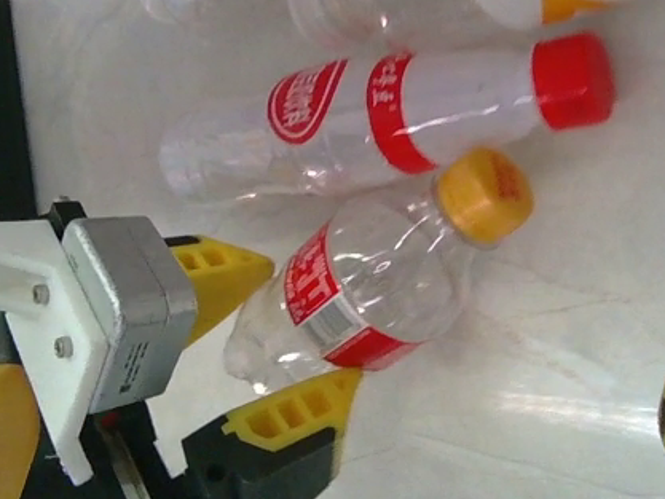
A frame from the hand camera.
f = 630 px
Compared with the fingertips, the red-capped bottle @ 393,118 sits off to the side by 1.7cm right.
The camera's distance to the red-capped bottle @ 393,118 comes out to 22.0cm.
